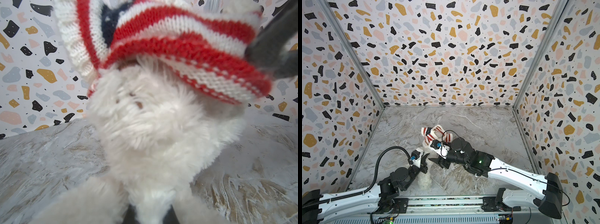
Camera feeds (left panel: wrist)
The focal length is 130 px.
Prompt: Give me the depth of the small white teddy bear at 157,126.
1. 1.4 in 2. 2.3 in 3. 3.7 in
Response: 2. 2.3 in

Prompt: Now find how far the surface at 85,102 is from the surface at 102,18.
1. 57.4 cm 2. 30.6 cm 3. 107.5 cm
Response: 1. 57.4 cm

